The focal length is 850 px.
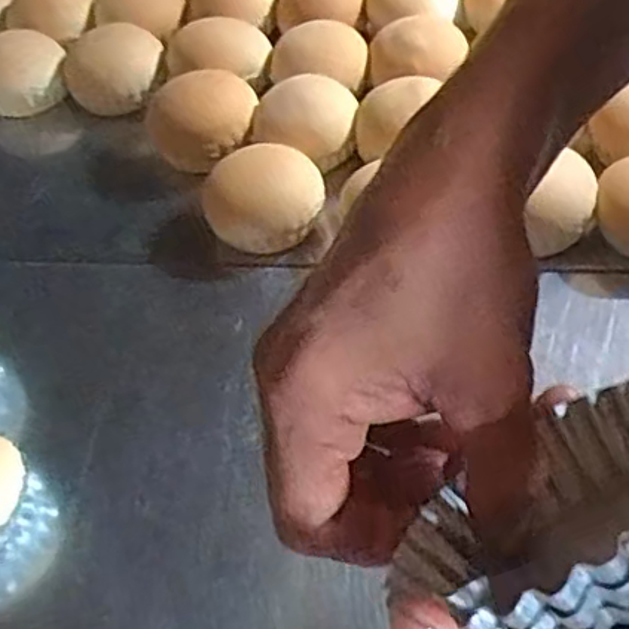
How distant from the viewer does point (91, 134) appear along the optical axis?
0.795m

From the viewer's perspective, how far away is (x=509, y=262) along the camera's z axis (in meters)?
0.239

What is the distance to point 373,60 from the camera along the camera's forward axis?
74.8 cm

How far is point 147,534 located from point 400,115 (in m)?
0.374

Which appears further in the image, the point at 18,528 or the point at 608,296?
the point at 608,296

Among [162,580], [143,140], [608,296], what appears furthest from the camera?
[143,140]

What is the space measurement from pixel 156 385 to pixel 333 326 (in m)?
0.391

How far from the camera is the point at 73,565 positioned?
0.540 meters

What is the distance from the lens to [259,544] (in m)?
0.523

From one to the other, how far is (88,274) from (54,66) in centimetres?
23.4

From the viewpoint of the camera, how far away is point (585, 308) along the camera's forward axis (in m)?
0.616

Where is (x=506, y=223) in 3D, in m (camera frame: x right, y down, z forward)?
(0.055, -0.026, 0.240)

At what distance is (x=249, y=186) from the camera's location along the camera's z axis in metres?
0.653

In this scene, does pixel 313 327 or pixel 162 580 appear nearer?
pixel 313 327

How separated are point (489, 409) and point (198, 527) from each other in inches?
13.46

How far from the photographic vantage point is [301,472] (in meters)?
0.242

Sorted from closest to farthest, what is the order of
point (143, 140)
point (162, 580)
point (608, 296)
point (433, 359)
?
point (433, 359) → point (162, 580) → point (608, 296) → point (143, 140)

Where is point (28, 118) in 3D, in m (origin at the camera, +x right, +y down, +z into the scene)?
(-0.261, -0.181, 0.804)

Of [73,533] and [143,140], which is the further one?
[143,140]

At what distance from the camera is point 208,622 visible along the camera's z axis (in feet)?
1.632

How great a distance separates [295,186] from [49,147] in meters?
0.284

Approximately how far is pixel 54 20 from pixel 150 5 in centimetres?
10.0

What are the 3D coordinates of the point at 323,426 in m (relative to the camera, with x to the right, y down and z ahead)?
(0.003, 0.031, 0.238)
